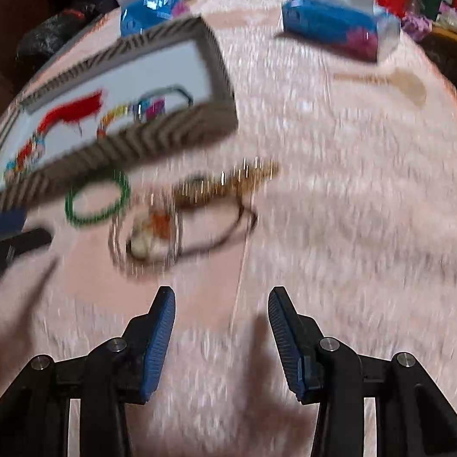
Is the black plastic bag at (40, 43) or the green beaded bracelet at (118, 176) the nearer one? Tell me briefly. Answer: The green beaded bracelet.
